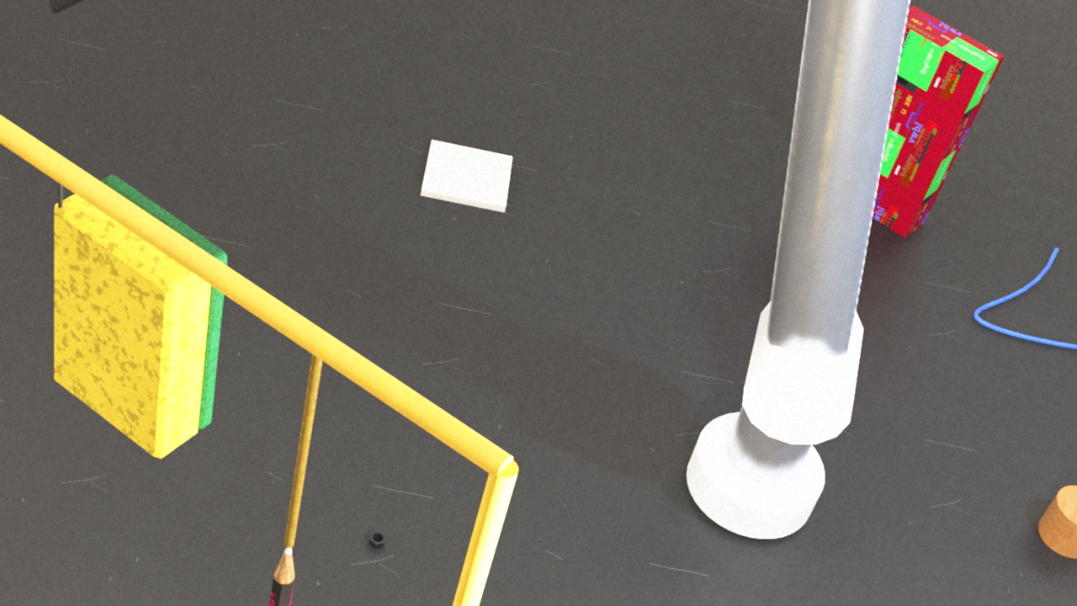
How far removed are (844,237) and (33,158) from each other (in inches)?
20.10

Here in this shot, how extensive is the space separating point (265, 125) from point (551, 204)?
0.239m

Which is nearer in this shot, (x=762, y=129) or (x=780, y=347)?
(x=780, y=347)

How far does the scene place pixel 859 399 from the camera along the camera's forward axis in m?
1.153

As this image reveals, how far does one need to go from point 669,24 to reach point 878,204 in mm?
301

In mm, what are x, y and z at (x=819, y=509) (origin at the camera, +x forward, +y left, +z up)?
(1062, -193, -141)

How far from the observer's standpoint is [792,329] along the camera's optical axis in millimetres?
934

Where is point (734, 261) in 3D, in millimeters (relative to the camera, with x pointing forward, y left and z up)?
(1243, -157, 33)

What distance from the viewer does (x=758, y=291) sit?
122.1 cm

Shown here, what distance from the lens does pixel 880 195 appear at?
4.294 ft

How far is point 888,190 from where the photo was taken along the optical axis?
4.271ft

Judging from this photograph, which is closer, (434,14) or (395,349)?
(395,349)

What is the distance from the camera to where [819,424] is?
3.145ft

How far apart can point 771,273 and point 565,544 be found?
1.138 ft

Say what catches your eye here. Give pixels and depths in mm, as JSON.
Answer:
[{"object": "box", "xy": [929, 116], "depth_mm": 1246}, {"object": "tile", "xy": [467, 176], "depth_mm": 1244}]

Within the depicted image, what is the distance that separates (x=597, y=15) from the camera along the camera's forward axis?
147.4cm

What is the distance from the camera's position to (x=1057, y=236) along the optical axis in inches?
53.54

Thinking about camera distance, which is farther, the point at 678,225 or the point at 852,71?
the point at 678,225
